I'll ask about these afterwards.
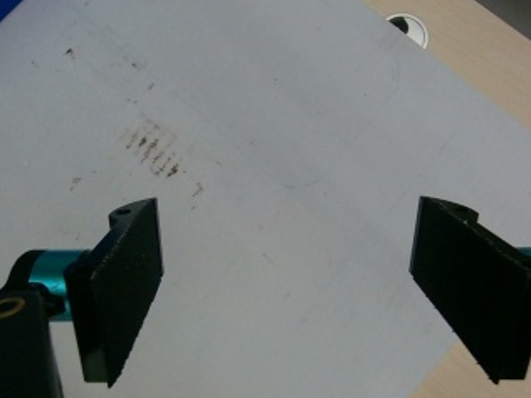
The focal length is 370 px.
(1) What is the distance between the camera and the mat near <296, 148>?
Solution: 14.6 inches
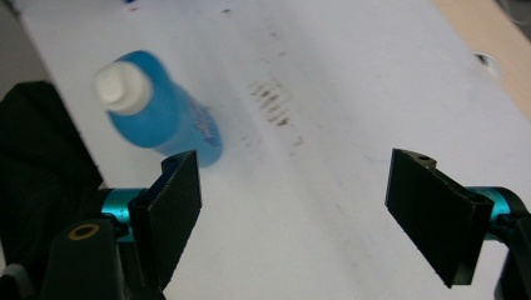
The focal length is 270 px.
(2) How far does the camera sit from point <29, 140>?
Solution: 15.4 inches
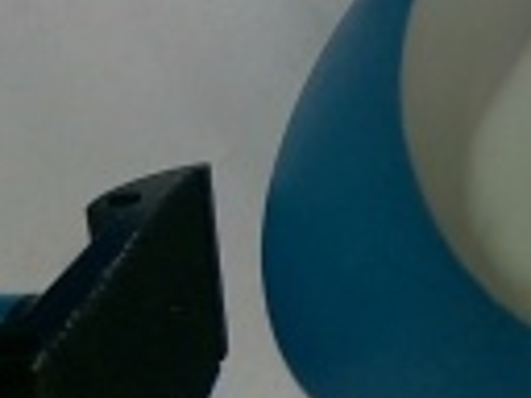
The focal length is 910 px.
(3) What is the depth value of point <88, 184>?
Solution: 10.0 inches
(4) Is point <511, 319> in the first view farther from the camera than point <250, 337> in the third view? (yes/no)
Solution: No
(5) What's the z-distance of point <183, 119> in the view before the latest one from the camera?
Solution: 8.3 inches
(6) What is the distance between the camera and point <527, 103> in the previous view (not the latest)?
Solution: 14.6 inches
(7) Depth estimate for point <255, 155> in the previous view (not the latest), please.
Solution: 13.8 inches
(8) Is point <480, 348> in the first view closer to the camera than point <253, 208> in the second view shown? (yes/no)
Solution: Yes
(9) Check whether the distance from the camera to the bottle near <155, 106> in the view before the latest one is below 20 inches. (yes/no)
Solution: Yes
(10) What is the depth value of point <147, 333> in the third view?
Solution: 3.3 inches
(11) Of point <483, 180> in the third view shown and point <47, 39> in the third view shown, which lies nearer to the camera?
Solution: Point <483, 180> in the third view shown
